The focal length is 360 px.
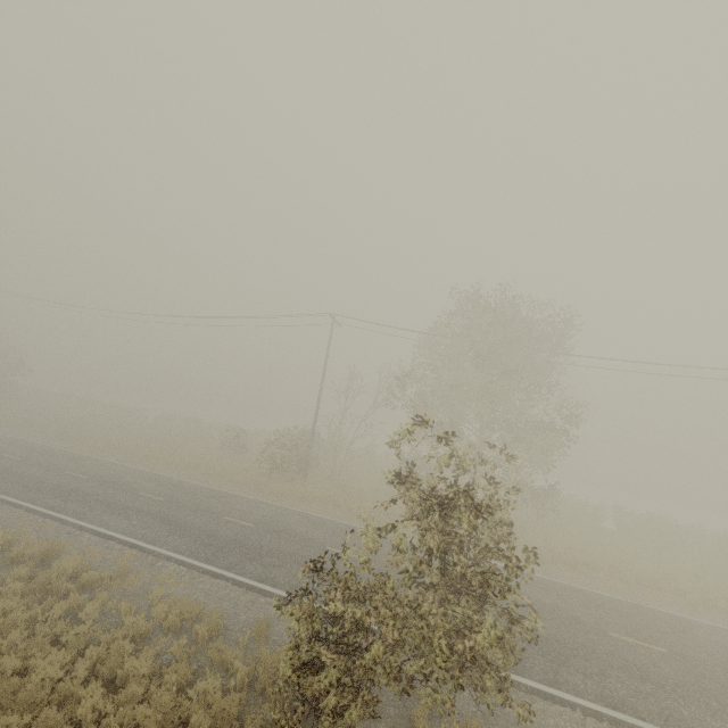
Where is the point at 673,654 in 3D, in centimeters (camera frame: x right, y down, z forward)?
(938, 880, 1102)

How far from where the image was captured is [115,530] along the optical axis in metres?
13.8

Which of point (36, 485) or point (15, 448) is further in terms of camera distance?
point (15, 448)

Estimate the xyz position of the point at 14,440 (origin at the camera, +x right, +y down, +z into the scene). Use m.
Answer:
(-23.14, 5.08, 24.08)

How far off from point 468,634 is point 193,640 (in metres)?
6.82

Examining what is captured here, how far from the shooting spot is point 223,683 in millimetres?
7949

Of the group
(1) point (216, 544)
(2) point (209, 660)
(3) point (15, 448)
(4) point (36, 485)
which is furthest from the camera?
(3) point (15, 448)

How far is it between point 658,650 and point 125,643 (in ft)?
48.7

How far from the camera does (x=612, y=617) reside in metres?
12.7

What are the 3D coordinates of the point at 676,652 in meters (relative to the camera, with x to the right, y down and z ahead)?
(9.56, 8.83, 11.15)

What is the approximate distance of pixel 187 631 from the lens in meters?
9.28

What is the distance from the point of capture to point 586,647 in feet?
35.1

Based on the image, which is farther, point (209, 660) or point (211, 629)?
point (211, 629)

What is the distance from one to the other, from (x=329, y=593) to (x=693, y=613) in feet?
55.9

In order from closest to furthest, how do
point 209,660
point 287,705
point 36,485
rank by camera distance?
point 287,705 < point 209,660 < point 36,485

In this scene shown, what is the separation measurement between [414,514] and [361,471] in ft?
79.9

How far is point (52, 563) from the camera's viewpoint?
406 inches

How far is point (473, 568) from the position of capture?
6324 mm

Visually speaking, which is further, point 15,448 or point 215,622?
point 15,448
